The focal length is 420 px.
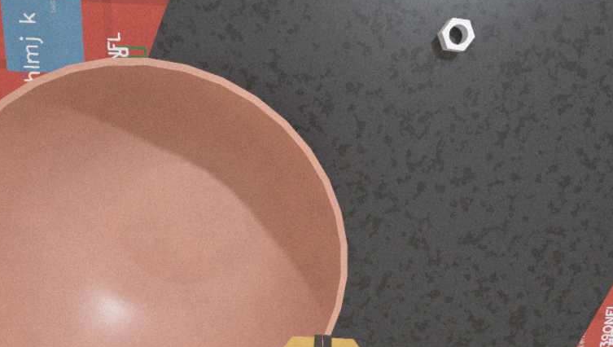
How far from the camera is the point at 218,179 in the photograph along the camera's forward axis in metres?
0.245

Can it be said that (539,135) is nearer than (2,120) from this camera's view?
No

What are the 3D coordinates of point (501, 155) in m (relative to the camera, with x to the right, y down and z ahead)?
(0.118, -0.011, 0.249)

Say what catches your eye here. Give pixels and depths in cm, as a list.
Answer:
- bowl (148, 224): 25.0 cm
- nut (465, 32): 23.1 cm

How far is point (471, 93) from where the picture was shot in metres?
0.242

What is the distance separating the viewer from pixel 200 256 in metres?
0.254

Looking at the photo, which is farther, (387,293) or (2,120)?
(387,293)

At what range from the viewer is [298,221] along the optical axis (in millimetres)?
230

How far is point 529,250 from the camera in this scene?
26.1 cm

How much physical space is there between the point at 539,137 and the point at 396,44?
0.103 metres

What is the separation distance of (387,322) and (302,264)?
0.081 m

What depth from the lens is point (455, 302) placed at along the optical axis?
0.267 metres

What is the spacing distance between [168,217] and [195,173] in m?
0.031

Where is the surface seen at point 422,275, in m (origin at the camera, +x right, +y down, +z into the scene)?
(0.073, 0.065, 0.263)

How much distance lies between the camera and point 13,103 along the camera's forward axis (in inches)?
7.05

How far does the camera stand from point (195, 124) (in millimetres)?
227

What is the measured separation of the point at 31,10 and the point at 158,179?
11.1 centimetres
